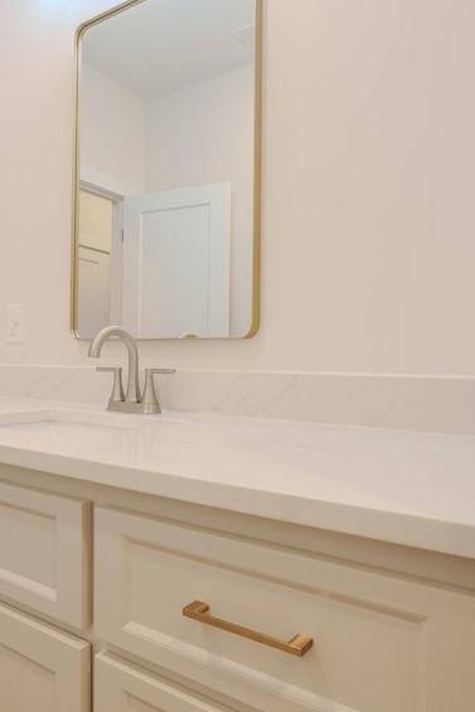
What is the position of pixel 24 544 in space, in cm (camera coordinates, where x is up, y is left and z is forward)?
(-27, 30, 73)

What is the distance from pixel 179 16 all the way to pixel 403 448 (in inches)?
45.8

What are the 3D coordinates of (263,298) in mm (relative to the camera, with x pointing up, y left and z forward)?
(129, -56, 1195)

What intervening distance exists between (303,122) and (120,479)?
879 mm

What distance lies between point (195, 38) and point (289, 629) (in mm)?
1293

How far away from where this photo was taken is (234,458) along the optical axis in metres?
0.70

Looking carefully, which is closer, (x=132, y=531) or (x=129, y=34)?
(x=132, y=531)

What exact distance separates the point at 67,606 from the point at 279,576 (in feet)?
1.07

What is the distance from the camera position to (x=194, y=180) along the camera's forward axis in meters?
1.27

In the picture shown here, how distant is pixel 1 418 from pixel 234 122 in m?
0.86

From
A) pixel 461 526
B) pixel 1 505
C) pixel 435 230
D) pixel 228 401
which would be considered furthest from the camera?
pixel 228 401

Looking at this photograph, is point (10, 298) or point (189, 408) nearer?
point (189, 408)

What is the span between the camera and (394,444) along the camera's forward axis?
0.86 m

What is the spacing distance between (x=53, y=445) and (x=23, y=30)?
1524 mm

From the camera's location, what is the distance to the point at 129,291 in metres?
1.39

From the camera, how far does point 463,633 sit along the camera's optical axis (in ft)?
1.40

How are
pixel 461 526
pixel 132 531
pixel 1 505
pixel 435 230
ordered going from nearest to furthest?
pixel 461 526
pixel 132 531
pixel 1 505
pixel 435 230

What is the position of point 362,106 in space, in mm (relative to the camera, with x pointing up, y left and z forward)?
(499, -246, 1075)

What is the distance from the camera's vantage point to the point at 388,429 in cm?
101

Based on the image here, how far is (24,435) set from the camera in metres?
0.85

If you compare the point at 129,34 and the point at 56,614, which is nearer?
the point at 56,614

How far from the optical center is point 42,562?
28.0 inches

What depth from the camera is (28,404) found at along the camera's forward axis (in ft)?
4.68
